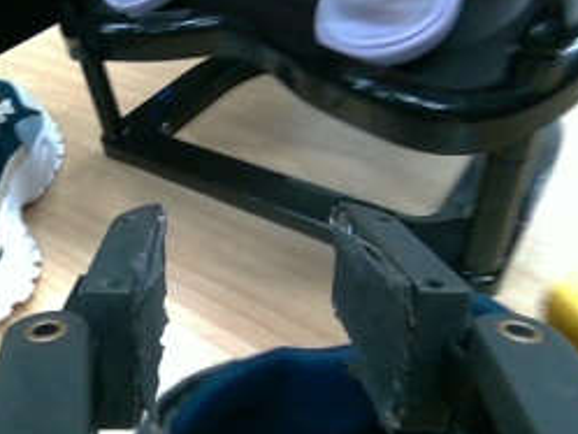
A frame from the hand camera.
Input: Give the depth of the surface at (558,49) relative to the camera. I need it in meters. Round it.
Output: about 0.17 meters
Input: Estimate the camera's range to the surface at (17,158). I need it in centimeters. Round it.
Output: about 29 centimeters
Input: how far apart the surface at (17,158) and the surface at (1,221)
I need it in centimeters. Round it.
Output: about 6 centimeters
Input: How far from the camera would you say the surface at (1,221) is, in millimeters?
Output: about 247 millimeters
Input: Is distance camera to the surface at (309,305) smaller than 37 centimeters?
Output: yes
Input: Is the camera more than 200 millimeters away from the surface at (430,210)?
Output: yes
